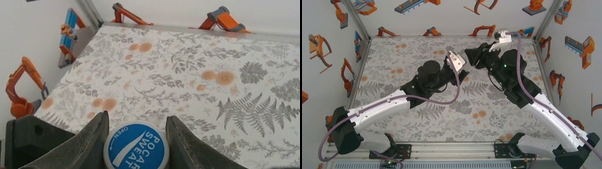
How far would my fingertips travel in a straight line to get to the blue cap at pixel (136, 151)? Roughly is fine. Estimated at 0.03 m.
